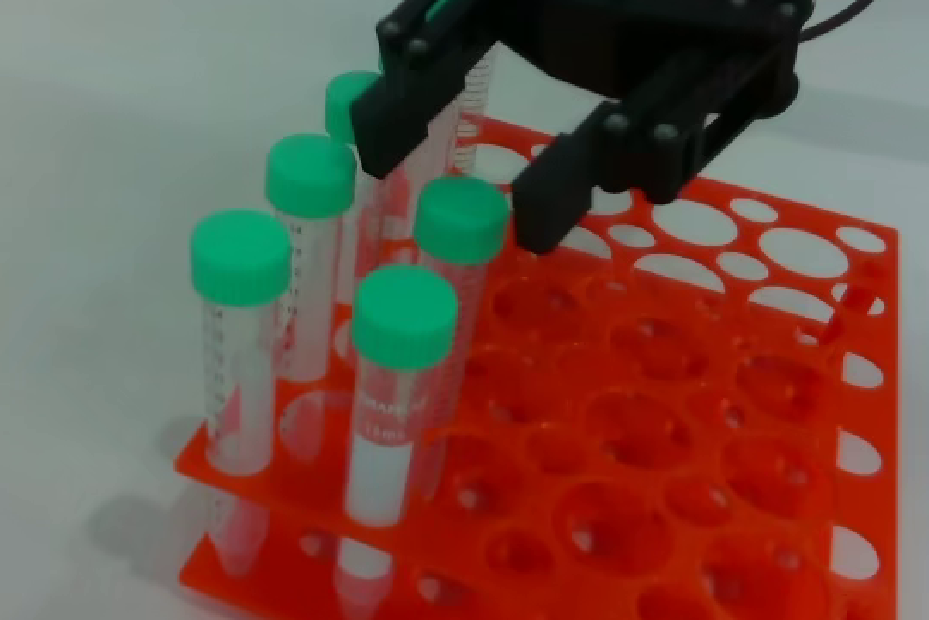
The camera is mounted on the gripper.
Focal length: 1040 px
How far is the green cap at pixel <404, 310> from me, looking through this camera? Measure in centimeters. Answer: It's 20.4cm away.
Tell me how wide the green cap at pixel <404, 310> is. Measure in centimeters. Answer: The green cap at pixel <404, 310>: about 2.0cm.
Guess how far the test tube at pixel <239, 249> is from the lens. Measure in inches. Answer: The depth is 8.3in.
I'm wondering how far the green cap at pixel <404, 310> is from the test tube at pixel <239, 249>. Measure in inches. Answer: Roughly 1.4in.
